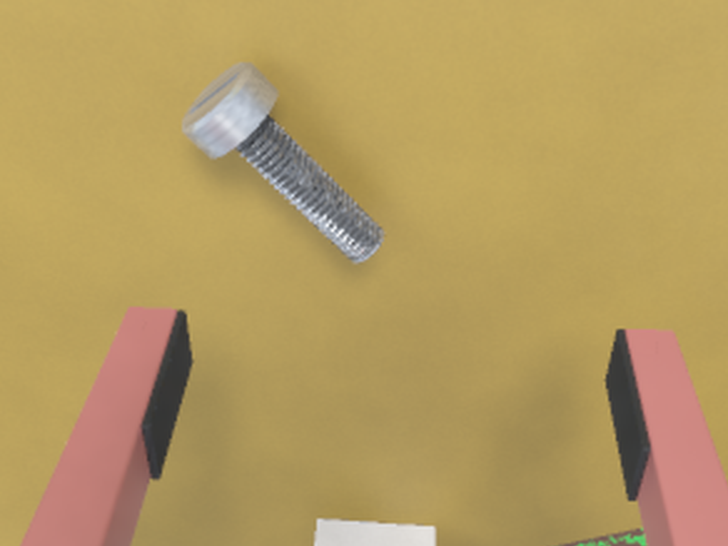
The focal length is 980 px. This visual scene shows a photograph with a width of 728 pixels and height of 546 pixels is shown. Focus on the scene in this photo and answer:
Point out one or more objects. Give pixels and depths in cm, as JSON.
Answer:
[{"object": "bolt", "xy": [250, 128], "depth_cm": 14.8}]

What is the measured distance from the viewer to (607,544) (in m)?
0.228

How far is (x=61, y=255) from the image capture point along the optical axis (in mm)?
183

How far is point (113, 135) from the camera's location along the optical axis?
166 mm

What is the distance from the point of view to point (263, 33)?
15.3 cm
